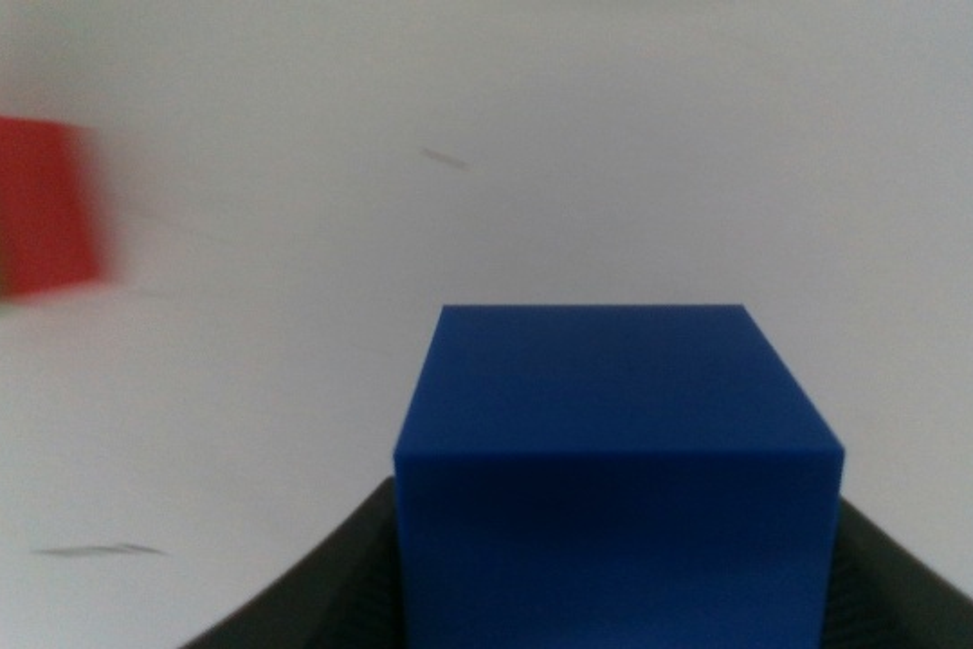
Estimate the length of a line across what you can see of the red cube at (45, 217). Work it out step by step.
Physical span ~ 5.3 cm
Edge pixels: (45, 119), (45, 292)
Apparent span = 292 - 119 = 173 px
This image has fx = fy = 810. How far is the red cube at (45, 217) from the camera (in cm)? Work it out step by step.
Distance = focal length * physical span / apparent span = 810 * 5.3 / 173 = 24.8 cm
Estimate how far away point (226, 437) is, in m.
0.272
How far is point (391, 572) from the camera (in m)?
0.099
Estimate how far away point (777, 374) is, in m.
0.113
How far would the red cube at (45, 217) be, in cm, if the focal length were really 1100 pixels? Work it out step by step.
Distance = focal length * physical span / apparent span = 1100 * 5.3 / 173 = 33.7 cm
